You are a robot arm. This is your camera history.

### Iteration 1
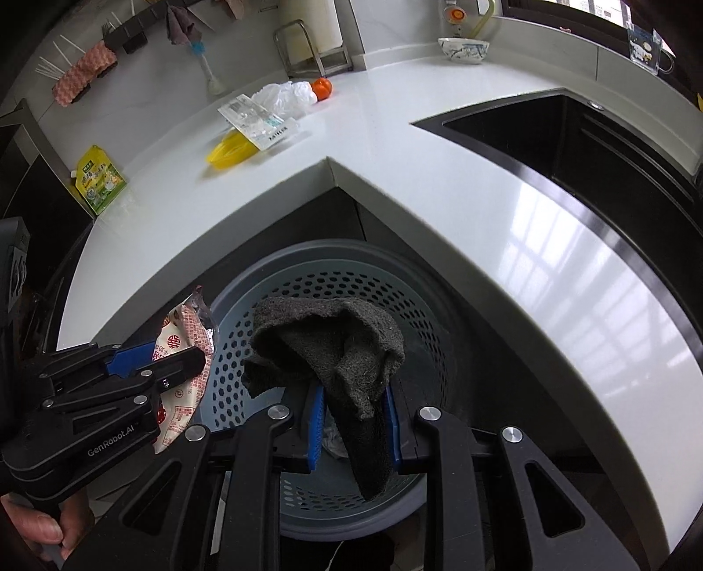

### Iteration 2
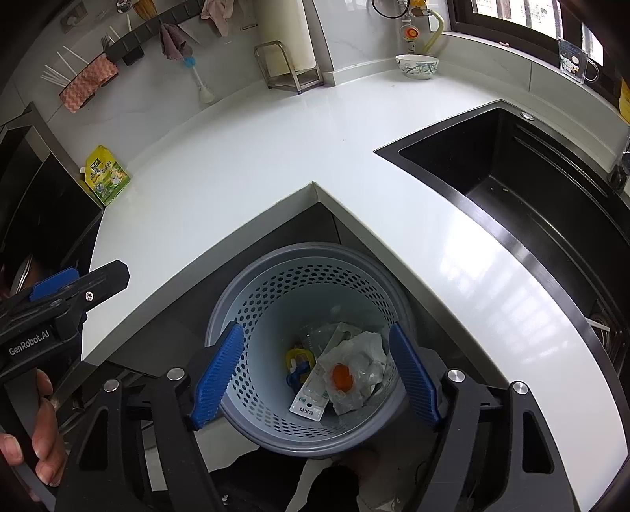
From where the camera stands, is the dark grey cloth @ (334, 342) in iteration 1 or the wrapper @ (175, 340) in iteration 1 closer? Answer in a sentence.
The nearer one is the dark grey cloth.
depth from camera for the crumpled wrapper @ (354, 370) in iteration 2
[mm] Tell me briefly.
Roughly 382 millimeters.
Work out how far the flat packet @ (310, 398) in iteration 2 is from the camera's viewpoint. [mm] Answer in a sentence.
The flat packet @ (310, 398) in iteration 2 sits about 363 millimeters away.
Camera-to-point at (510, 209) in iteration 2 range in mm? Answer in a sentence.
It's about 415 millimeters away.
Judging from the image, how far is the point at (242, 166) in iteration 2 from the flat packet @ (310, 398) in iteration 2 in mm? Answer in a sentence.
I get 400 millimeters.
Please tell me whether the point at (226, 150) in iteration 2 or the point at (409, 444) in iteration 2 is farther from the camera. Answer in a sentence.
The point at (409, 444) in iteration 2 is deeper.
